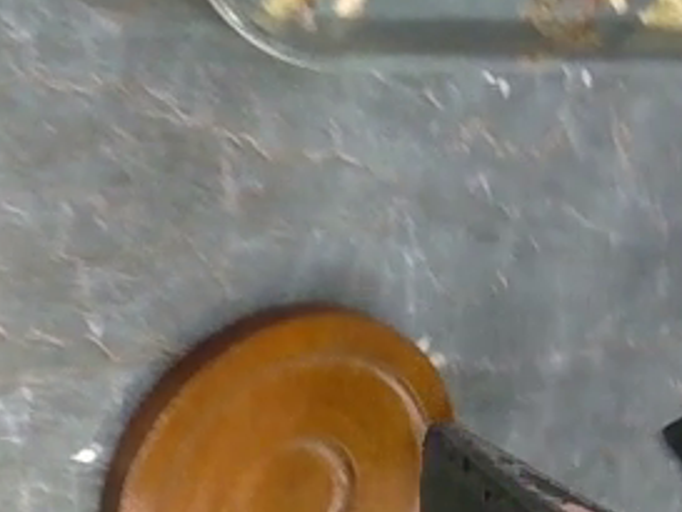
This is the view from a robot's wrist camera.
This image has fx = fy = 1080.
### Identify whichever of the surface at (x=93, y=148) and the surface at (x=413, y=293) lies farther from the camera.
the surface at (x=413, y=293)

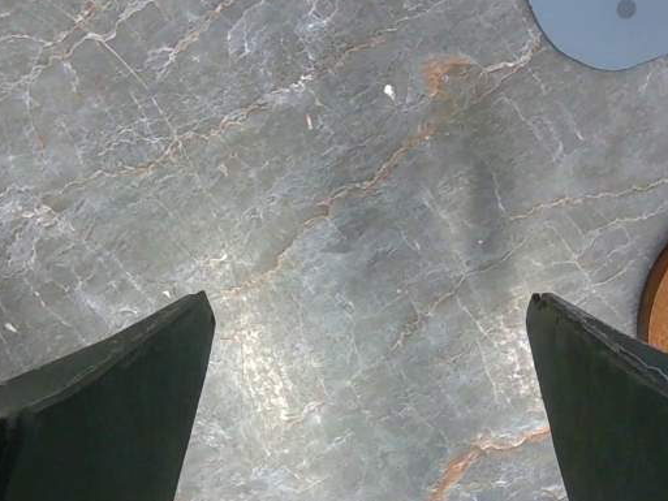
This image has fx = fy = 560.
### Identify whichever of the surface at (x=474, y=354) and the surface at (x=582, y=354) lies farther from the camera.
the surface at (x=474, y=354)

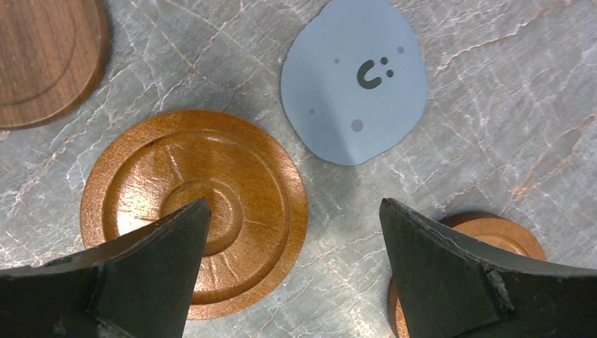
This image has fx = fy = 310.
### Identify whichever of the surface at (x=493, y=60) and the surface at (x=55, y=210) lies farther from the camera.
the surface at (x=493, y=60)

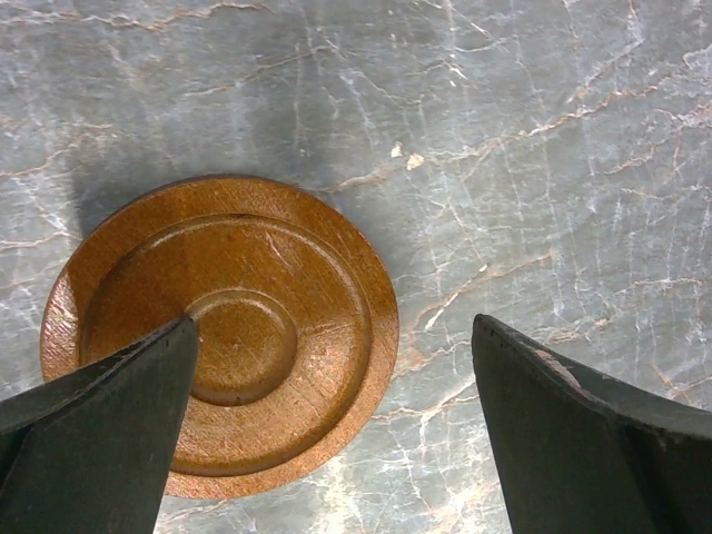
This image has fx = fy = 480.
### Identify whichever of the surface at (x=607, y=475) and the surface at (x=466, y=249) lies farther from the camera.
the surface at (x=466, y=249)

